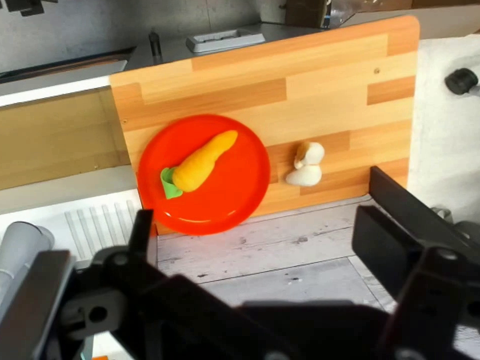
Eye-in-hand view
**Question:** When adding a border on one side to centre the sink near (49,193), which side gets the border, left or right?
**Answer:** left

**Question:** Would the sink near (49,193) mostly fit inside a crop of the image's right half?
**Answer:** no

